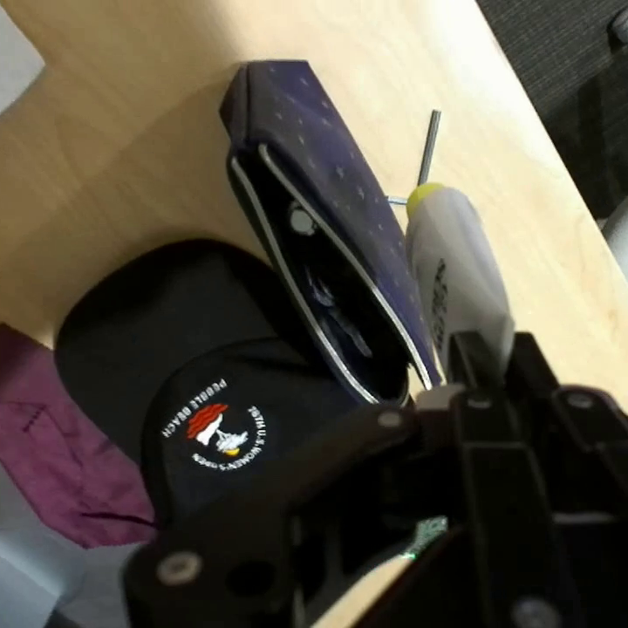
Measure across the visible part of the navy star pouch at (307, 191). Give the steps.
Actual size ≈ 19.2 cm
Opposite edges: (240, 68), (407, 373)
Size in pixels = sqrt((407 - 240)^2 + (373 - 68)^2) = 348 px
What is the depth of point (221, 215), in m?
0.390
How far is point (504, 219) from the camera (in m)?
0.406
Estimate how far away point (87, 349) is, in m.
0.393
